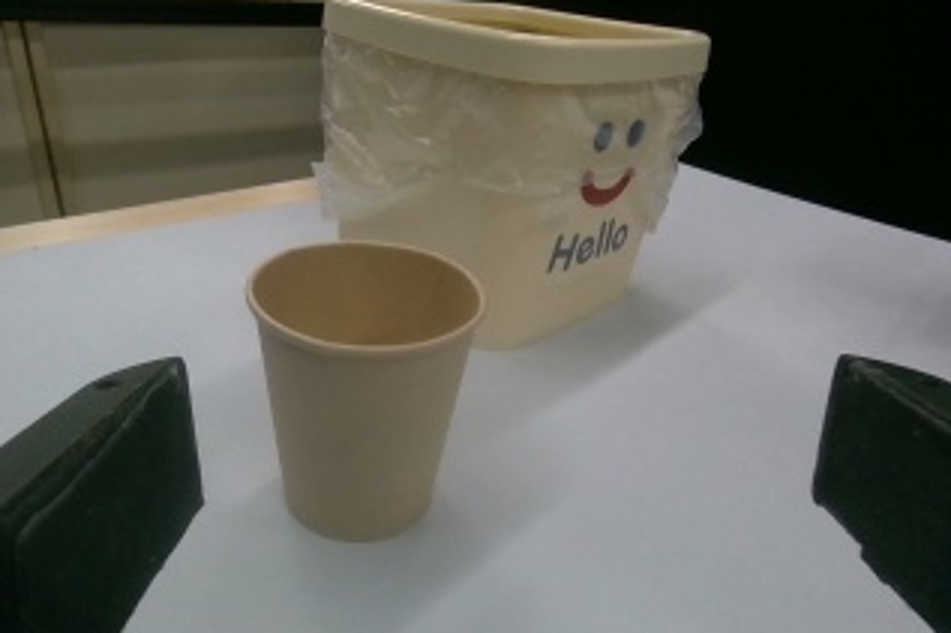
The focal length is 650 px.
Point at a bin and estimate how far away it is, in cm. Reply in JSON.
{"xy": [514, 115], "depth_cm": 26.5}
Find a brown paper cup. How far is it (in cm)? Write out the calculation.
Position in the image: (367, 307)
Endpoints: (364, 244), (364, 538)
Size in the image = 538 - 244 = 294 px
Real size ~ 10.1 cm
Distance = focal length * real size / size in the image = 650 * 10.1 / 294 = 22.3 cm
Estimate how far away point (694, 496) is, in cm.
24.9
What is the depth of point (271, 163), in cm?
178.5
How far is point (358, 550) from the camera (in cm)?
21.4
